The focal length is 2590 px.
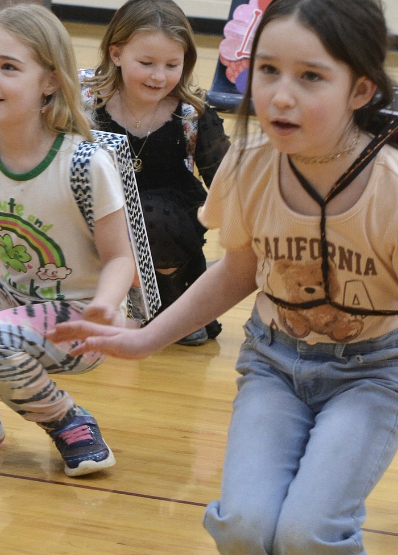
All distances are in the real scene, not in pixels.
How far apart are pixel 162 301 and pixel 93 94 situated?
0.58 metres

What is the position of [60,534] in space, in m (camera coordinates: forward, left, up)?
(3.58, 0.19, -0.36)

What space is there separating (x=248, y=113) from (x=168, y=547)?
3.08 feet

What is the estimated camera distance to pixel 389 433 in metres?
2.79

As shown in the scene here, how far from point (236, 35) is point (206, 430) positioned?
6.16 m

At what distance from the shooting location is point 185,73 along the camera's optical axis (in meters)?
5.66

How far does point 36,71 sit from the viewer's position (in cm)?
412

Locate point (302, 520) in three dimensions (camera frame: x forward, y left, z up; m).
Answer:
(2.57, -0.10, -0.24)

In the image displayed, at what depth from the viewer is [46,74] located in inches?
164

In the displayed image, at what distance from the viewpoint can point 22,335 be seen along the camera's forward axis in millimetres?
3994

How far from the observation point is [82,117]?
4280 millimetres

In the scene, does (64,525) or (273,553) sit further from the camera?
(64,525)

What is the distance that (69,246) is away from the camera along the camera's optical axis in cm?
416

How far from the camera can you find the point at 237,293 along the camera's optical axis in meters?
3.02

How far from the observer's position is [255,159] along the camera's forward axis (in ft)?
9.54

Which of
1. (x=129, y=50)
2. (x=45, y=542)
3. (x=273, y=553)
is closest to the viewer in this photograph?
(x=273, y=553)

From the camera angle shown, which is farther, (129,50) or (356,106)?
(129,50)

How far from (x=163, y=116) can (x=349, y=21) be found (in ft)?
10.0

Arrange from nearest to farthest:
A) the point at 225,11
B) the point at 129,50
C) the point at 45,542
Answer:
the point at 45,542
the point at 129,50
the point at 225,11

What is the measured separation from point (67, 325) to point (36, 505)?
1133 mm

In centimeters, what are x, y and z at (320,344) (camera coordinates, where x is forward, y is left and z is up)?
(286, -13, -7)

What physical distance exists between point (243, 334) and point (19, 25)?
6.59 ft

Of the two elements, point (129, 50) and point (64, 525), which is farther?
point (129, 50)
